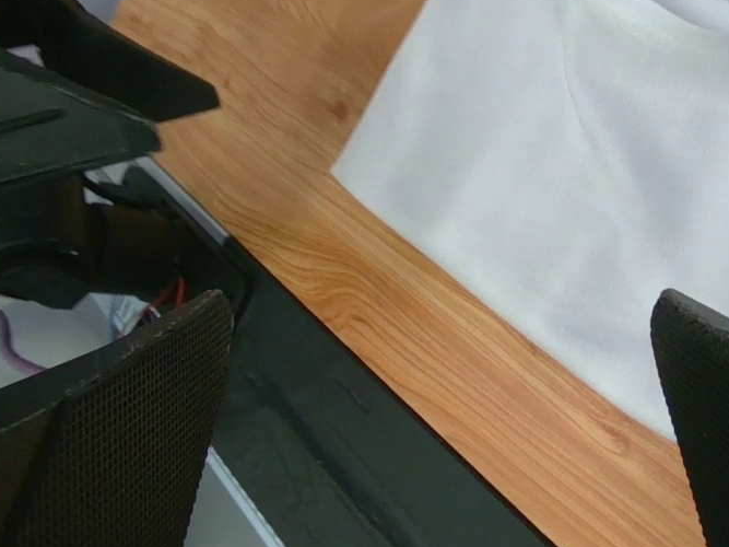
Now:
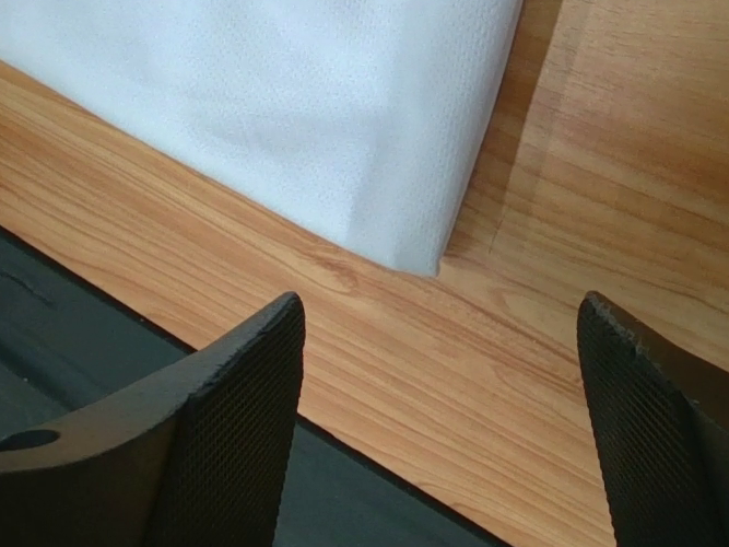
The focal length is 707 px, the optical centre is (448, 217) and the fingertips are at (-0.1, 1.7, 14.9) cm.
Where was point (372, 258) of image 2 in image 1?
[652, 431]
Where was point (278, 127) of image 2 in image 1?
[607, 335]
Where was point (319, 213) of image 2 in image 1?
[621, 394]
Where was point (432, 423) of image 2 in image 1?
out of view
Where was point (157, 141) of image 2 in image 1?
[521, 325]
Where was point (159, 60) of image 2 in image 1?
[541, 279]
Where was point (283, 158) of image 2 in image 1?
[608, 354]
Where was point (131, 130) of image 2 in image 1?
[502, 314]
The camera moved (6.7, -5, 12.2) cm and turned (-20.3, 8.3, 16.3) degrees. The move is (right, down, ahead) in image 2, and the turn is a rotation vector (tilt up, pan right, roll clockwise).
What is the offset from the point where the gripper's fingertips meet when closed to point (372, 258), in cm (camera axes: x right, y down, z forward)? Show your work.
In image 1: (652, 431)
Lens distortion: small
Corrected for the turn = (652, 431) rotated by (20.3, -8.3, -16.3) degrees = (555, 127)
Shift in x = 555 − 372 = 183 px
Pixels from centre = 555 − 448 = 107 px
Depth = (focal length × move right − pixels from centre × move ahead) ÷ shift = (707 × 6.7 − 107 × 12.2) ÷ 183 = (4736.9 − 1305.4) ÷ 183 = 3431.5 ÷ 183 = 18.8 cm
Right of the camera = (x − centre x) × depth ÷ focal length = (372 − 448) × 18.8 ÷ 707 = -2.0 cm
Down from the camera = (y − centre y) × depth ÷ focal length = (258 − 217) × 18.8 ÷ 707 = 1.1 cm
From the fingertips = (right, down, depth) − fingertips = (-2.0, 1.1, 18.8) − (-0.1, 1.7, 14.9) = (-1.9, -0.6, 3.9) cm
Would the fingertips close on that exact spot? no
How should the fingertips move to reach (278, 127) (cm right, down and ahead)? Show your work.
In image 1: (607, 335)
Lens distortion: small
Corrected for the turn = (607, 335) rotated by (20.3, -8.3, -16.3) degrees = (494, 50)
Shift in x = 494 − 278 = 216 px
Pixels from centre = 494 − 448 = 46 px
Depth = (focal length × move right − pixels from centre × move ahead) ÷ shift = (707 × 6.7 − 46 × 12.2) ÷ 216 = (4736.9 − 561.2) ÷ 216 = 4175.7 ÷ 216 = 19.3 cm
Right of the camera = (x − centre x) × depth ÷ focal length = (278 − 448) × 19.3 ÷ 707 = -4.6 cm
Down from the camera = (y − centre y) × depth ÷ focal length = (127 − 217) × 19.3 ÷ 707 = -2.5 cm
From the fingertips = (right, down, depth) − fingertips = (-4.6, -2.5, 19.3) − (-0.1, 1.7, 14.9) = (-4.5, -4.2, 4.4) cm
Would the fingertips close on that exact spot? no
